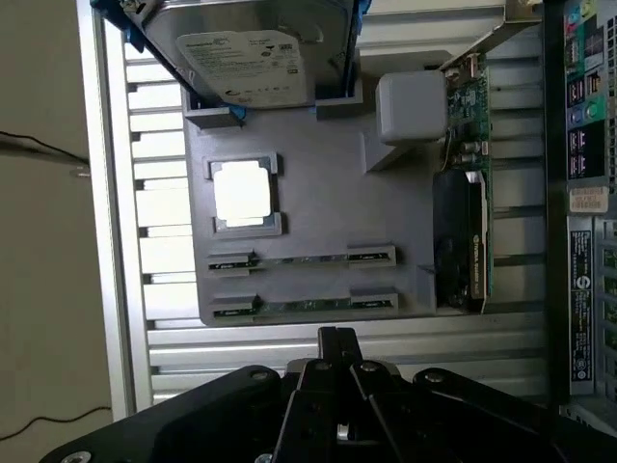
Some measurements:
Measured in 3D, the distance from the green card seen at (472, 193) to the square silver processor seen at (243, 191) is 0.163 metres.
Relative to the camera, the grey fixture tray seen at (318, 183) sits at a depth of 0.305 metres.
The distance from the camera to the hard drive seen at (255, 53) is 0.203 metres.
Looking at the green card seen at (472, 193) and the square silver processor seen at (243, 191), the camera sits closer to the green card.
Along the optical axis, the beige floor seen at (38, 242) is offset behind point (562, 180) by 0.922 metres.
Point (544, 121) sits 0.291 metres from the camera.
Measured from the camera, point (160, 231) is 0.320 metres away.
